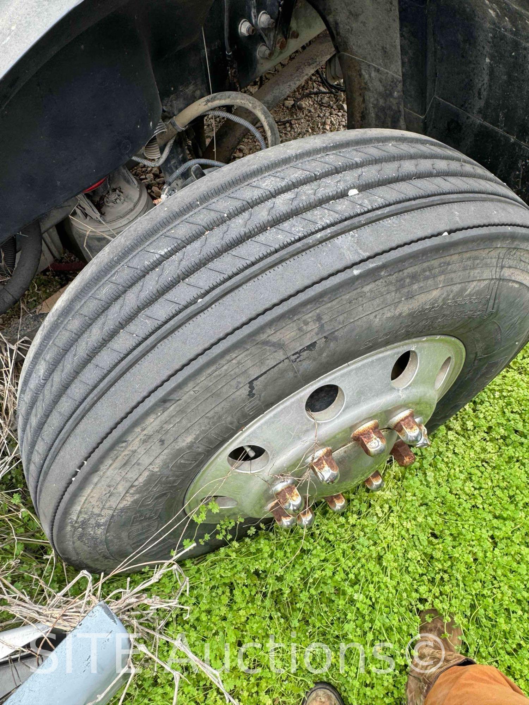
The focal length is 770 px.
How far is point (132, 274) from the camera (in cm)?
119.4
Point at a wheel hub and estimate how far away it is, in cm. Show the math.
Pixel: (329, 435)
Edges: (187, 511), (462, 352)
Size in pixels = √((462 - 187)² + (511 - 352)²) = 318 px
Physical size ≈ 56.0 cm
Depth = focal length × physical size / size in pixels = 770 × 56.0 / 318 = 135.6 cm
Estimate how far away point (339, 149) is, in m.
1.25
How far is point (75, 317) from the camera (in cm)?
123.7
